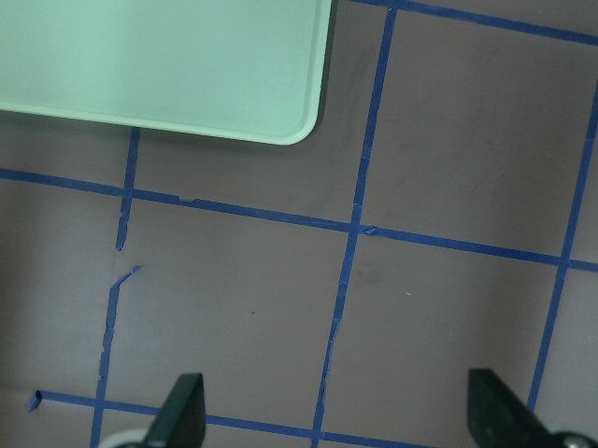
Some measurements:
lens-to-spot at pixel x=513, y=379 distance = 19.4 inches
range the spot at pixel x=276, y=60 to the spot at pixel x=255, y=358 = 12.7 inches
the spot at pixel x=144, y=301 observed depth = 18.6 inches
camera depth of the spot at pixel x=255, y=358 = 19.0 inches
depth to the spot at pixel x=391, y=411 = 19.4 inches
